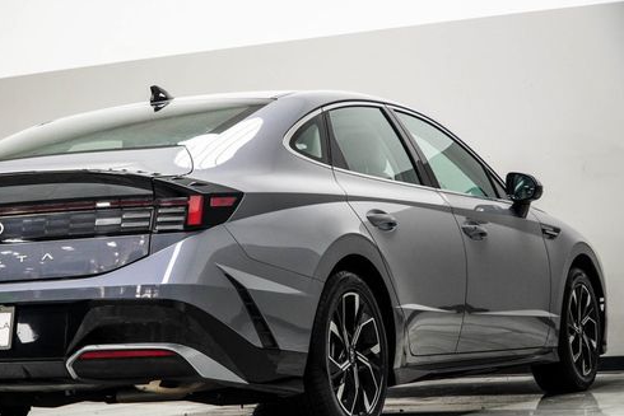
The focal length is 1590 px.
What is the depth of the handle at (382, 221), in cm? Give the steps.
Edge pixels: (367, 212), (396, 227)
Physical span ~ 12.9 cm
Span in pixels = sqrt((396 - 367)**2 + (227 - 212)**2) = 33 px
Distance from the camera = focal length * physical span / span in pixels = 1590 * 12.9 / 33 = 621.5 cm
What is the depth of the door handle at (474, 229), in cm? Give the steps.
Edge pixels: (461, 228), (487, 232)
Physical span ~ 11.8 cm
Span in pixels = sqrt((487 - 461)**2 + (232 - 228)**2) = 26 px
Distance from the camera = focal length * physical span / span in pixels = 1590 * 11.8 / 26 = 721.6 cm
